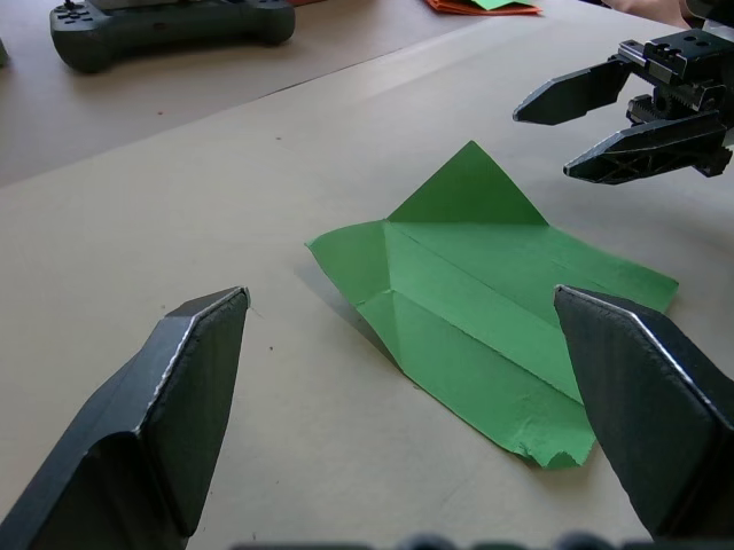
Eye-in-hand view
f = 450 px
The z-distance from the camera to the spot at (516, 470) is 167 millimeters.
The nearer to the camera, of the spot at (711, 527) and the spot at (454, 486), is the spot at (711, 527).
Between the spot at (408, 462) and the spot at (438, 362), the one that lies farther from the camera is the spot at (438, 362).
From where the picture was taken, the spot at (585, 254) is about 251 millimeters away.
